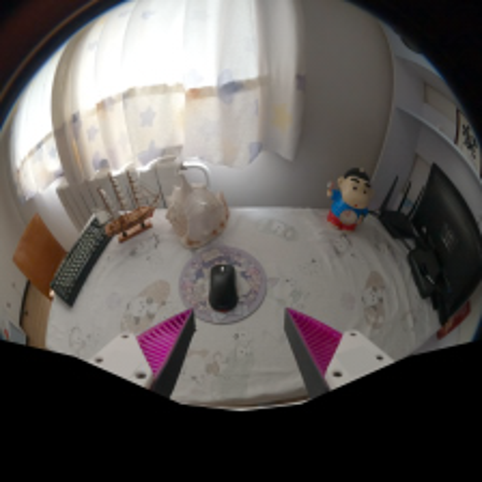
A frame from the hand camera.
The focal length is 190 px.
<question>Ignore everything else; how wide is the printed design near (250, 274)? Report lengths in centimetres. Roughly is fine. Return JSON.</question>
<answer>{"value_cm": 22}</answer>
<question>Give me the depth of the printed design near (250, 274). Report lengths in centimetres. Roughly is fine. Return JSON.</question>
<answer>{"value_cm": 49}</answer>
